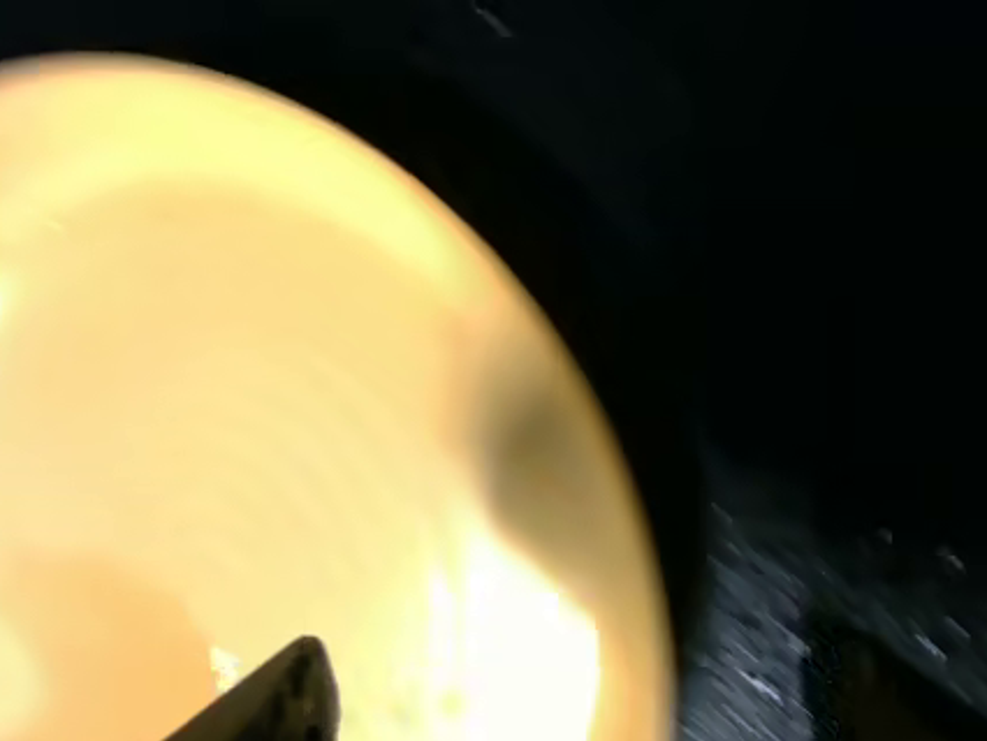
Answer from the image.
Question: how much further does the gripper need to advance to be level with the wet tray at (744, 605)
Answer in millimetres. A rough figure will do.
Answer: About 23 millimetres, forward only.

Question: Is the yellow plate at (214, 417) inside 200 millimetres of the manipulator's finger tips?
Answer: yes

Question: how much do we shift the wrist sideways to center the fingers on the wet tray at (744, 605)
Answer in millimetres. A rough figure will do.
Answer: Probably 30 millimetres to the right.

